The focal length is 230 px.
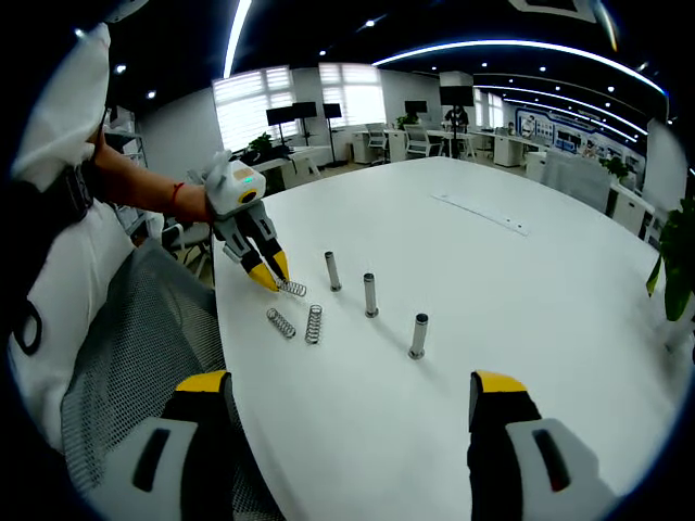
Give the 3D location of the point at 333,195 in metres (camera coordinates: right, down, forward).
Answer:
(-0.055, -0.226, 0.685)

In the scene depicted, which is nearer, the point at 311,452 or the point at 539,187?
the point at 311,452

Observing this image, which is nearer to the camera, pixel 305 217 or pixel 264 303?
pixel 264 303

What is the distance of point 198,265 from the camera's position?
1.88 m

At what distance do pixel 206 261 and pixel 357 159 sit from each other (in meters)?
3.90

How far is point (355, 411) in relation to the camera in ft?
0.60

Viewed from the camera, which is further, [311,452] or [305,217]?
[305,217]

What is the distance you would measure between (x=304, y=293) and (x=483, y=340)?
0.803 feet

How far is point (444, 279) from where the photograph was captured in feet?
1.04

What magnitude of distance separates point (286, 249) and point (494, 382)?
1.397 ft

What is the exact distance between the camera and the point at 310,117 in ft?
13.03

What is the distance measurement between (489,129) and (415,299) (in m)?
7.29

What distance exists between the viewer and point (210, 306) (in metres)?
0.35

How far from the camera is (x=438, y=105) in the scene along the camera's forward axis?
5067 mm

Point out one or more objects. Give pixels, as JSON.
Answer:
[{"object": "mesh office chair", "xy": [164, 359]}]

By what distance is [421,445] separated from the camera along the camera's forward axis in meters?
0.15

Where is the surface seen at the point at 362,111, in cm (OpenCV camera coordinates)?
(24.4, -364.3, 438.4)

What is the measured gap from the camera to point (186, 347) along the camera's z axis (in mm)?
243
